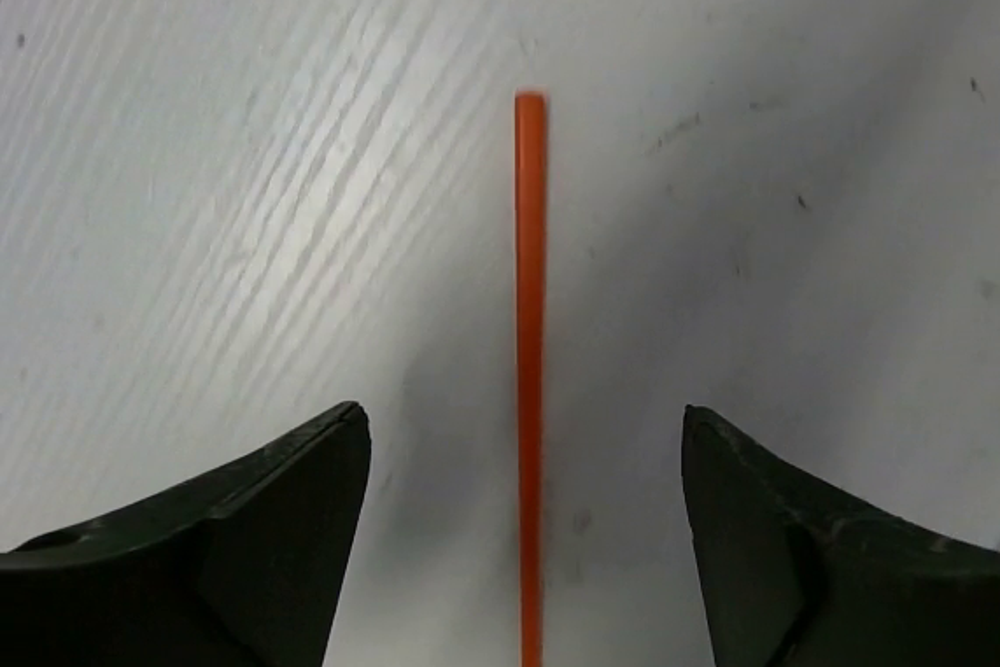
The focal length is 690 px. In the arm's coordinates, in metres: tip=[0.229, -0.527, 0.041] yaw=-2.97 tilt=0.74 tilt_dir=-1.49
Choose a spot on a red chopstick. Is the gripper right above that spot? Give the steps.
Red chopstick: at (529, 303)
Spot straight below the gripper: (518, 396)
Offset right in the picture ≈ 0.003 m
Offset up in the picture ≈ 0.023 m
Picture right, in the arm's axes = (cos(yaw), sin(yaw)) = (cos(-2.97), sin(-2.97)) = (-0.985, -0.171)
Picture up, in the arm's axes = (-sin(yaw), cos(yaw)) = (0.171, -0.985)
Move = offset right × picture right + offset up × picture up = 0.003 × (-0.985, -0.171) + 0.023 × (0.171, -0.985) = (0.001, -0.023) m
Target = tip + move = (0.229, -0.527) + (0.001, -0.023) = (0.230, -0.550) m
Length of the move = √(0.001² + (-0.023)²) = 0.023 m
Lined up (within 0.02 m)? 0.023 ≥ 0.02, so no
